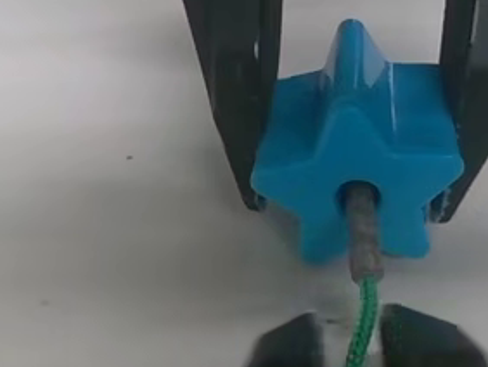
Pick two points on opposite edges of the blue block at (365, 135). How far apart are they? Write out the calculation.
Physical span ≈ 3.7 cm
Endpoints: (312, 260), (396, 65)
Apparent span = √((396 − 312)² + (260 − 65)²) = 212 px
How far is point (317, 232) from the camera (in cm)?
11.5
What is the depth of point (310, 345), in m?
0.086
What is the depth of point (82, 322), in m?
0.115
